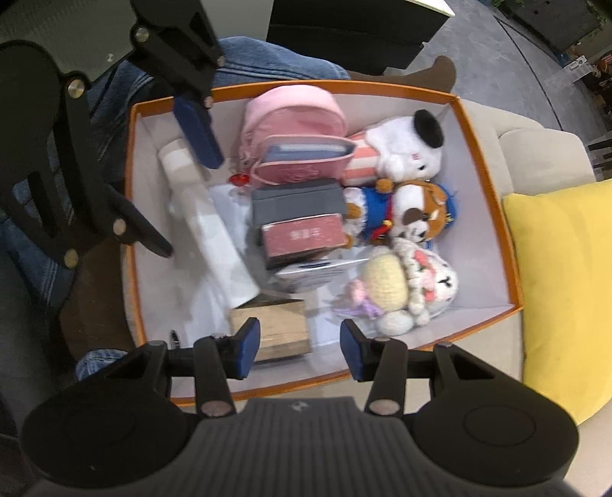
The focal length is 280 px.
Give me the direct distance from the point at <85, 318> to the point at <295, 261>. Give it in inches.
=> It's about 11 inches.
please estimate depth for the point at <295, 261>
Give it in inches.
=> Depth: 9 inches.
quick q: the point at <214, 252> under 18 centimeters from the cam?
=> no
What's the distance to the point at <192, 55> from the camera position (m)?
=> It's about 0.12 meters away.
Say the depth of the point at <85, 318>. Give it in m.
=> About 0.27 meters.
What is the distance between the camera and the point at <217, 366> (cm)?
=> Approximately 7 centimeters.
